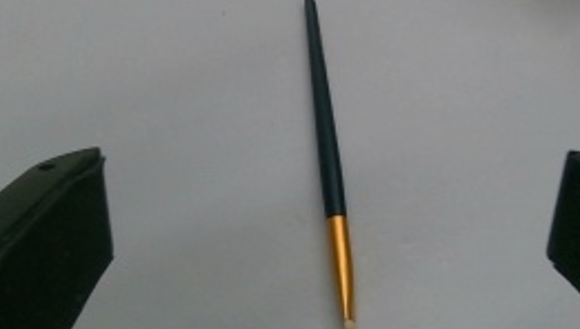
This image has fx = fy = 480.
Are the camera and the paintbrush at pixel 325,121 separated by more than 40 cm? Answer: No
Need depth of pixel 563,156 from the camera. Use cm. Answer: 20.2
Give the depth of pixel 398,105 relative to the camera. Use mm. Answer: 207
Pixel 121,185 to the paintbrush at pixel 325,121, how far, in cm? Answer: 8.3
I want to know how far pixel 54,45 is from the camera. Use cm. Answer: 20.3
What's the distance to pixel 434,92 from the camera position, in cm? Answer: 21.2
